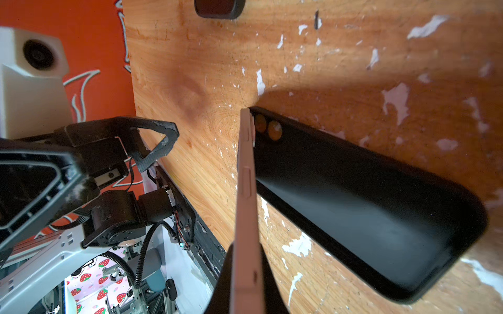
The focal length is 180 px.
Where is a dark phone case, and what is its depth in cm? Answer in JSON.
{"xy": [395, 220], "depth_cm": 9.5}
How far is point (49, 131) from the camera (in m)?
0.164
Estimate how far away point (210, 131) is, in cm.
23.1
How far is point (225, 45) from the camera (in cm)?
17.9
